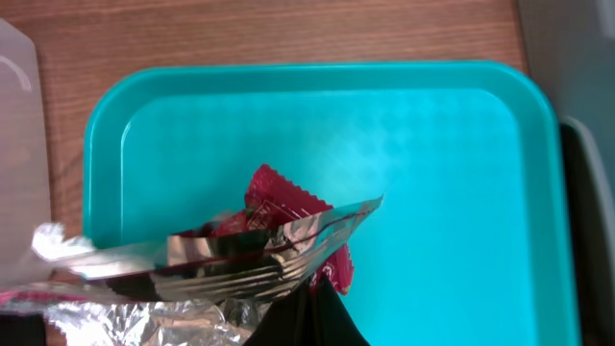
(1) Where along the depth axis is pixel (421, 98), counting from the camera?
Solution: 21.8 cm
(2) Where along the depth axis is pixel (443, 282), counting from the camera?
Solution: 20.8 cm
(3) Which is at less depth: pixel (156, 226) or pixel (275, 194)?
Solution: Pixel (275, 194)
(4) Camera-to-pixel (386, 311) range?
Solution: 20.5 cm
(5) Is pixel (306, 96) less than 10 cm from the camera? True or false?
Solution: False
(6) Calculate the distance from pixel (306, 96) to pixel (73, 227).
Solution: 17.7 cm
(7) Need depth of pixel (73, 227) from the camera.
Solution: 20.4 cm
